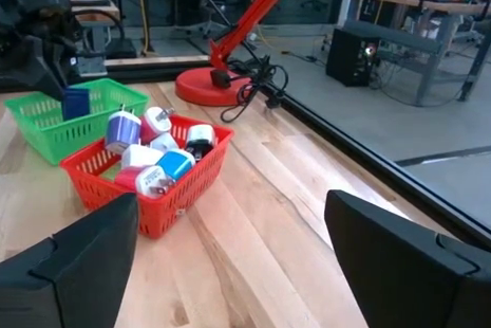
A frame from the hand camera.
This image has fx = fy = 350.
For avoiding the green bin @ (x=56, y=137), which lateral direction is correct for the gripper? -> right
Looking across the image horizontally, which side of the blue block @ (x=77, y=95) are the gripper fingers on? -> right
